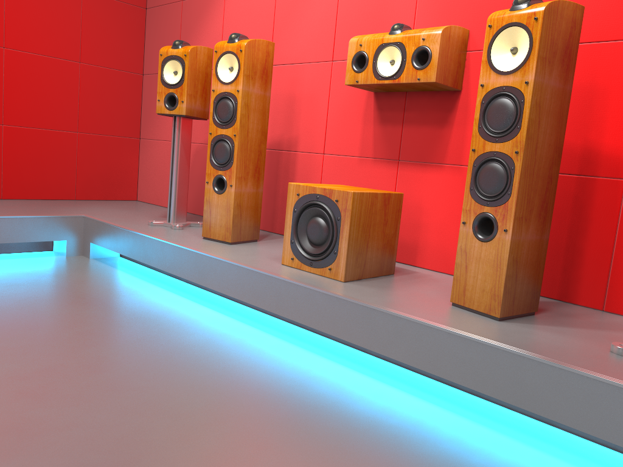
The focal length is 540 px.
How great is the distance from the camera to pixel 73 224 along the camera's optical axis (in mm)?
3248

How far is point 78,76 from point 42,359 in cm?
278

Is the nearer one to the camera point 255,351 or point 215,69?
point 255,351

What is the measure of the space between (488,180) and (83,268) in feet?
7.38

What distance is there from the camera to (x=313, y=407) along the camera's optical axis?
1580 millimetres

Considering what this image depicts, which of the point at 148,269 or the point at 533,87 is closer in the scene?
the point at 533,87

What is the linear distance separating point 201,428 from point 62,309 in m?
1.15

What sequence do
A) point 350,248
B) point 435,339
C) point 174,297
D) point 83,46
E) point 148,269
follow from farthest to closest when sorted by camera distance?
1. point 83,46
2. point 148,269
3. point 174,297
4. point 350,248
5. point 435,339

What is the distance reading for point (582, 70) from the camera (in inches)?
81.3

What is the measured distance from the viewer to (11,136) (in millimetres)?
3651

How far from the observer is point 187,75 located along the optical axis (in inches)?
117

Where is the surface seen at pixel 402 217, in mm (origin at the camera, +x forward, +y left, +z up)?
(2650, -447, 76)

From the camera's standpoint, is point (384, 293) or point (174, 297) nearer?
point (384, 293)

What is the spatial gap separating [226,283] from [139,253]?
0.74 m

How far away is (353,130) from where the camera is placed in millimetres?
2838

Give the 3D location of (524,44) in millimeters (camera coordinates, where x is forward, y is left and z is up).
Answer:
(1694, -669, 595)

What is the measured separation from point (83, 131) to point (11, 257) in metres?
1.27

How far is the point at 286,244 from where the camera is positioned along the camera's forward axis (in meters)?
2.33

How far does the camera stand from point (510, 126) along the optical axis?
5.65ft

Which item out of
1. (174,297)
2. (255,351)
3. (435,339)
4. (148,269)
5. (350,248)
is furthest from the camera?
(148,269)

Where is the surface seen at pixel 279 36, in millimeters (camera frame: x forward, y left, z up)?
(3193, 189, 1165)

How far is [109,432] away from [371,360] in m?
0.98

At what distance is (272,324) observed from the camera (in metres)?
2.32
